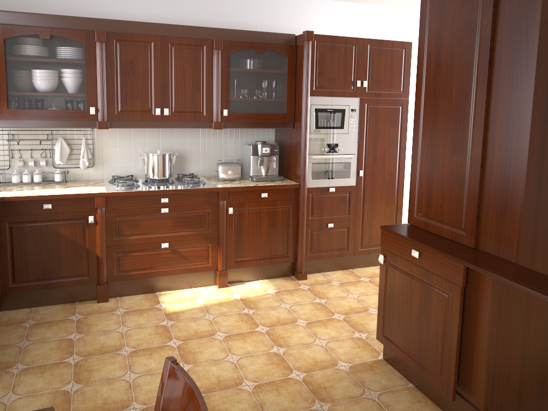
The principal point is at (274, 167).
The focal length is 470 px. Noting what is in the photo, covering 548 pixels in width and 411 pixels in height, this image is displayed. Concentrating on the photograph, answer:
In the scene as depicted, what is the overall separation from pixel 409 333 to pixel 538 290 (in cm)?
85

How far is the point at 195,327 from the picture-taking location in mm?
3083

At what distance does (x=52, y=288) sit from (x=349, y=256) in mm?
2417

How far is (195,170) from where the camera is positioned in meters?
4.19

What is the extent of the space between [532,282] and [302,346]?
1.49 metres

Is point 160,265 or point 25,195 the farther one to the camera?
point 160,265

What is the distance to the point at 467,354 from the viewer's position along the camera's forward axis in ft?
7.01

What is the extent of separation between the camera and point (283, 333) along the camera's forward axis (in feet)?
9.94

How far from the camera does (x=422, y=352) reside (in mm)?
2333

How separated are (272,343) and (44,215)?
178 cm

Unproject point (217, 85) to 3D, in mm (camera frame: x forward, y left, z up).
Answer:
(3673, 438, 639)

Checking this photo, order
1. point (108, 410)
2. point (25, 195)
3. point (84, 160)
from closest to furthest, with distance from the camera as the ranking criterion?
point (108, 410), point (25, 195), point (84, 160)

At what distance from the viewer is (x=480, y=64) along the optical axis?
2153mm

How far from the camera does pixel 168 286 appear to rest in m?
3.66

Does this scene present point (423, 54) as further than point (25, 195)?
No

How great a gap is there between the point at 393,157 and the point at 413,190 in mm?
1655

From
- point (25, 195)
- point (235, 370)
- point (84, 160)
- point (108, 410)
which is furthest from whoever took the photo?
point (84, 160)

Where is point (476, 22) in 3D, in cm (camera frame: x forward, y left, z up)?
(217, -93, 67)

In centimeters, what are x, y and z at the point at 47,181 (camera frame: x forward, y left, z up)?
(368, 176, -11)

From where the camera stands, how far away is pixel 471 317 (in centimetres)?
211

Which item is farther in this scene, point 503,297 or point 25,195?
point 25,195

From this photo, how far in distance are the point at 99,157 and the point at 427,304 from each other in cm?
281

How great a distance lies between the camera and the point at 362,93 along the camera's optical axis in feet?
13.3
